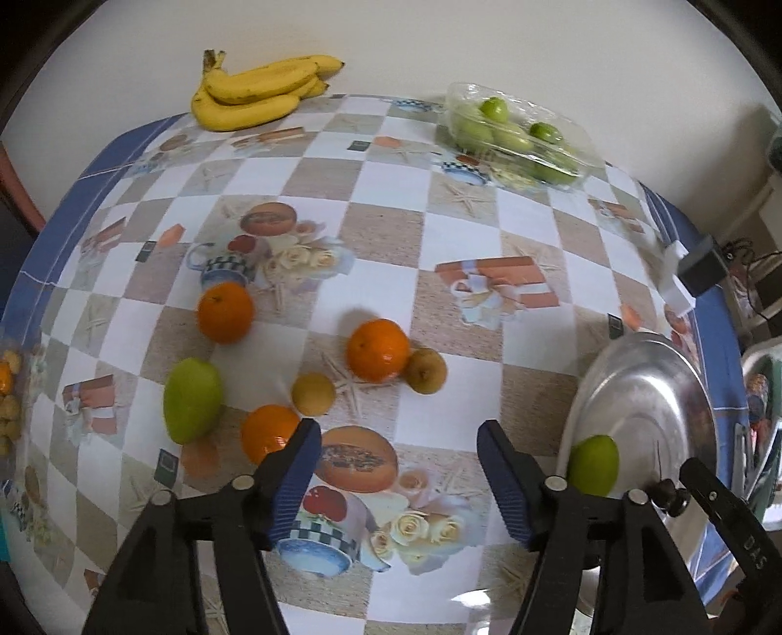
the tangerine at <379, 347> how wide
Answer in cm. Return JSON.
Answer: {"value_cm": 3.6}
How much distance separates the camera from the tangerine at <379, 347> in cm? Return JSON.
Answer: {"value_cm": 16.2}
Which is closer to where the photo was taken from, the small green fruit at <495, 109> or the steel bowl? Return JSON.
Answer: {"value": "steel bowl"}
